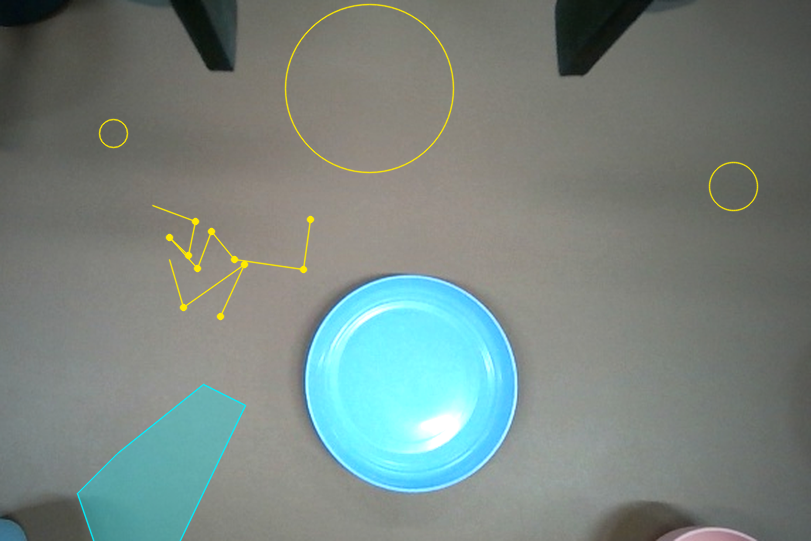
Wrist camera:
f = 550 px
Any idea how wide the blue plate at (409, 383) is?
7.9 inches
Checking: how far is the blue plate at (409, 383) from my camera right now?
20.7 inches
